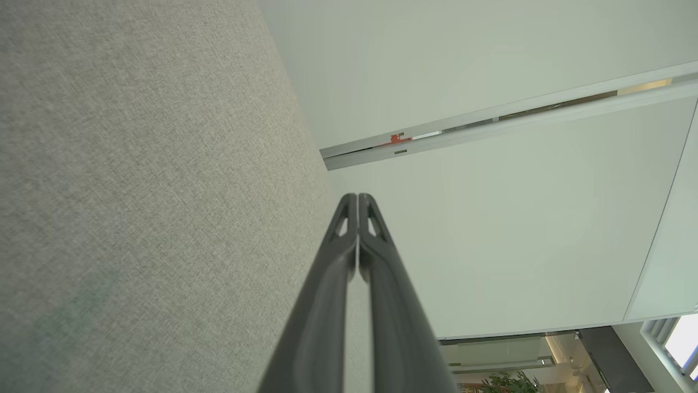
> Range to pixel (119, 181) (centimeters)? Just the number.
13.9
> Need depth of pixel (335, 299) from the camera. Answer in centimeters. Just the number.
6.5
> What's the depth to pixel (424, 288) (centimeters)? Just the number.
106.9
